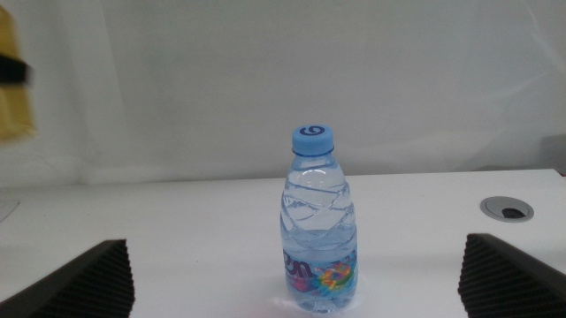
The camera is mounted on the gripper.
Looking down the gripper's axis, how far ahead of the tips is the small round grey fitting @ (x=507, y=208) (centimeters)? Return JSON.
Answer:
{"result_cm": 33.5}
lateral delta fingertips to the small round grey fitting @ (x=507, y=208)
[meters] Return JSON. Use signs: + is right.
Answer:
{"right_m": 0.262}
